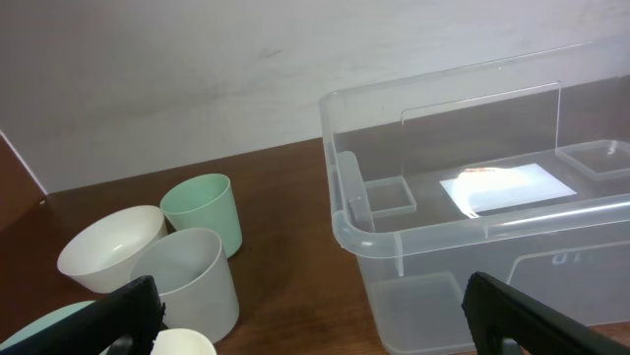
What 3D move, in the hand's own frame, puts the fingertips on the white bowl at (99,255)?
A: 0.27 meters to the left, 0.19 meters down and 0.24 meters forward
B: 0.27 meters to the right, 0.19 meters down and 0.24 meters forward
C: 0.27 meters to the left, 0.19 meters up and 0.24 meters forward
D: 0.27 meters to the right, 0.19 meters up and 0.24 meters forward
A
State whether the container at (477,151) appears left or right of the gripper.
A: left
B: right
B
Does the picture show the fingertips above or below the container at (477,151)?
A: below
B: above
A
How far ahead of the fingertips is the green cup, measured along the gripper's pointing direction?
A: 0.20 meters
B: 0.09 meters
A
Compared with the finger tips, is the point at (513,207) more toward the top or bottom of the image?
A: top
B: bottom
A
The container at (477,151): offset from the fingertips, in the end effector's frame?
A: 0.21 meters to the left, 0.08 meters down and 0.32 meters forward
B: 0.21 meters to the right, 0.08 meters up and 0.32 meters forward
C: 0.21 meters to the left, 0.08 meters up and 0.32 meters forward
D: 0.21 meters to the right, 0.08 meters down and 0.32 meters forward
D
